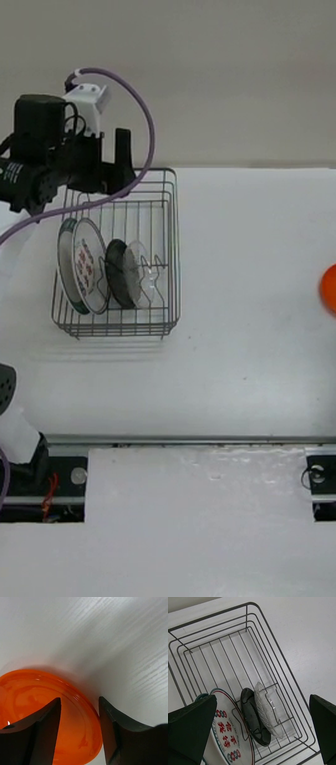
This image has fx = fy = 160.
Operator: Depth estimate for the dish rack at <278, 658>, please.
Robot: 487 millimetres
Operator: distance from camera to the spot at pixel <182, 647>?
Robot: 476 millimetres
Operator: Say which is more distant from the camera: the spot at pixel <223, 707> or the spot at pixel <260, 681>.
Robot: the spot at pixel <260, 681>
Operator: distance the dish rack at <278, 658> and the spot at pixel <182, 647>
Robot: 288 millimetres
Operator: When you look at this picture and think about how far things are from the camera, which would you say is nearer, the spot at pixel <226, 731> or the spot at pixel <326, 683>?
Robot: the spot at pixel <226, 731>
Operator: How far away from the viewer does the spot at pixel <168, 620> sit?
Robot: 489 millimetres
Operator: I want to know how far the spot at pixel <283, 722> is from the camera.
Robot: 460 millimetres
